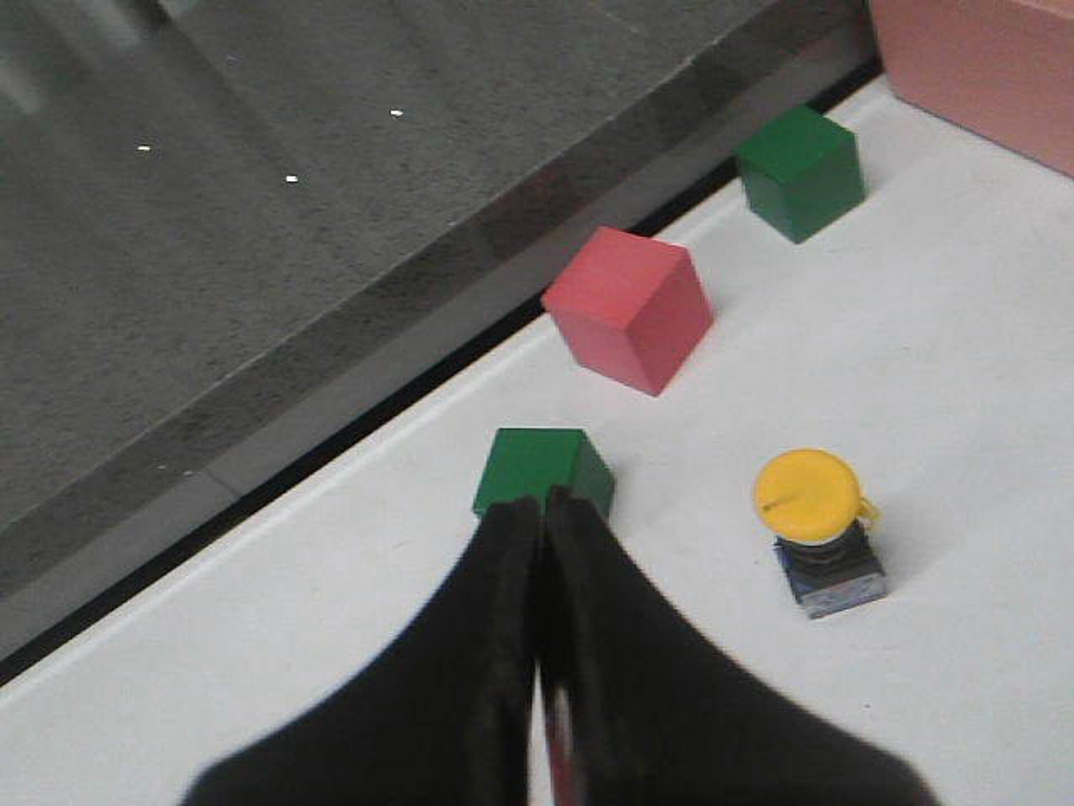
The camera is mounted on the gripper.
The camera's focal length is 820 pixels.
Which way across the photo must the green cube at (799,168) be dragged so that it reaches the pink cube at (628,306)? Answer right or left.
left
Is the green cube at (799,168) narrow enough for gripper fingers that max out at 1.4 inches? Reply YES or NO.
NO
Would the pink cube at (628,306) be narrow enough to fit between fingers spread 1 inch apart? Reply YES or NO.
NO
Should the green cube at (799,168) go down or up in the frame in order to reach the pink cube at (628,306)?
down
